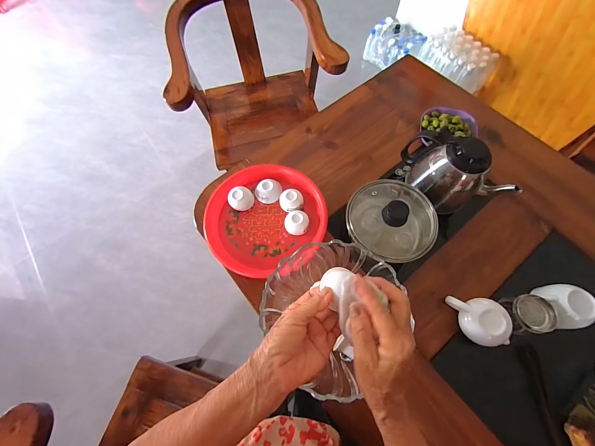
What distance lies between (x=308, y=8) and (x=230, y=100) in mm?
481

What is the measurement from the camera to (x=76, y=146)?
1.582 meters

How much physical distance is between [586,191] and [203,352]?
130.6 cm

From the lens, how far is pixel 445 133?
474mm

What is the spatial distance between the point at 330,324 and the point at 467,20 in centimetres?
172.1

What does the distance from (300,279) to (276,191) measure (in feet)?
0.703

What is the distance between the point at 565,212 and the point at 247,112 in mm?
1098

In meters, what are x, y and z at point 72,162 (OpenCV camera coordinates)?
(-1.313, -0.353, 1.542)

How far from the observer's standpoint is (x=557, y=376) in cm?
46.0

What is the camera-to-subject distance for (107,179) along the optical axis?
151.1 cm

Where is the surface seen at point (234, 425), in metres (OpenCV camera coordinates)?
(-0.060, 0.192, 0.251)

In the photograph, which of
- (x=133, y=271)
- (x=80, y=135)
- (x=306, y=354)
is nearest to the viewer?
(x=306, y=354)

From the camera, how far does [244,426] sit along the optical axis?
0.252 meters

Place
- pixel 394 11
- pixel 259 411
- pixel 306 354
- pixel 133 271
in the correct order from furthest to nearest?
1. pixel 394 11
2. pixel 133 271
3. pixel 306 354
4. pixel 259 411

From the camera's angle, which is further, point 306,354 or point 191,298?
point 191,298

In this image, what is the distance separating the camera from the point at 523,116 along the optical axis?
1298mm

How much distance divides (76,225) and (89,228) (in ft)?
0.268

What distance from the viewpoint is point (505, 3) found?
3.843 feet

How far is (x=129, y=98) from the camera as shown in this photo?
1696 mm

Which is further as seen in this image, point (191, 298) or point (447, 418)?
point (191, 298)

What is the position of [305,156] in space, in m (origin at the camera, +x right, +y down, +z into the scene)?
(0.021, -0.163, 0.652)

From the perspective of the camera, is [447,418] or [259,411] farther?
[447,418]

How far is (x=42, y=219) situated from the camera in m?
1.432
